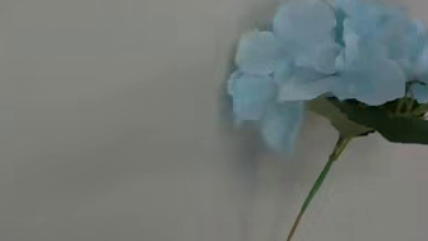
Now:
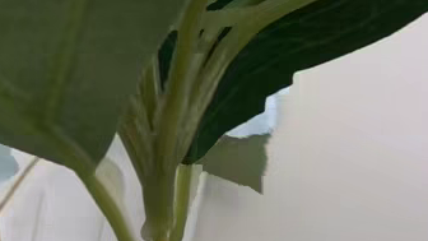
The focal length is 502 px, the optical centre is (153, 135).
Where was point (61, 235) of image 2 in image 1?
out of view
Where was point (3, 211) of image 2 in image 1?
out of view
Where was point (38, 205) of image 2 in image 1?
out of view
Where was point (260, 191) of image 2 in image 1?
out of view
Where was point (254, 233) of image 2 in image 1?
out of view
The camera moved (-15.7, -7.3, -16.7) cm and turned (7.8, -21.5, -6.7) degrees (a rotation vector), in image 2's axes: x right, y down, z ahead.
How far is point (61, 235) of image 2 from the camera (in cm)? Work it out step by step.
Same point in image 1: out of view, so can't triangulate
Depth by eye ≈ 40.2 cm
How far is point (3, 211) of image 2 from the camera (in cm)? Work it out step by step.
Same point in image 1: out of view, so can't triangulate
Depth by eye ≈ 39.5 cm
